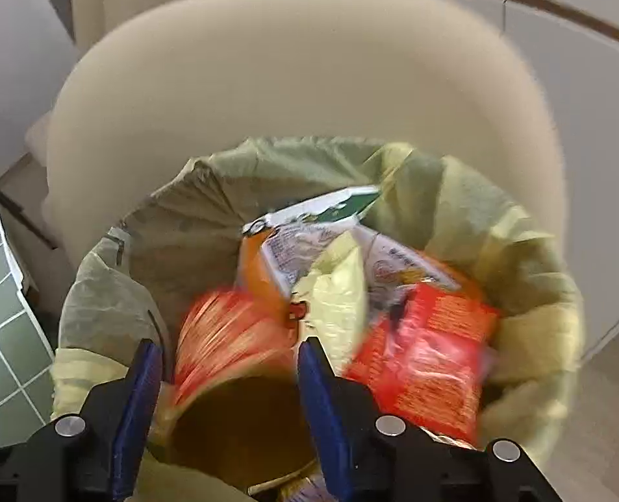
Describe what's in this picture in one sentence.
A gripper reaches into a bin with a yellowish liner holding a red-patterned cup and several crumpled wrappers, with a beige chair behind it.
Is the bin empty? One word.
No
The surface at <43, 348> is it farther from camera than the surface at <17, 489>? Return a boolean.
True
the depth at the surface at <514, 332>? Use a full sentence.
The surface at <514, 332> appears at a camera distance of 151 millimetres.
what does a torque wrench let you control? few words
How tightly a bolt is fastened
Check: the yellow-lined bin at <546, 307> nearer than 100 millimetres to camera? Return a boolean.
False
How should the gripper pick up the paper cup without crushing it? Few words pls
Light grip on the rim
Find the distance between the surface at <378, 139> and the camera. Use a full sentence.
The distance between the lens and the surface at <378, 139> is 222 millimetres.
